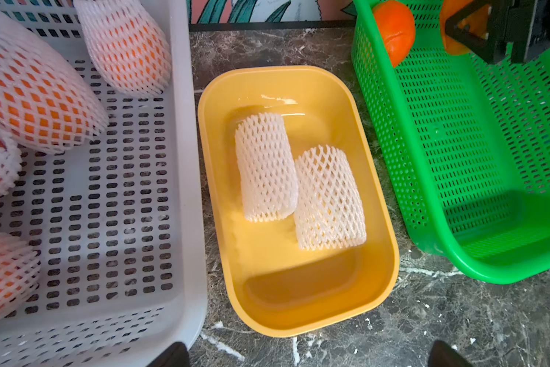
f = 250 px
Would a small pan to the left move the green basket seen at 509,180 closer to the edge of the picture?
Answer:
yes
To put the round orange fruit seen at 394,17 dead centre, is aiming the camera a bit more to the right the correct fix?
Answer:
yes
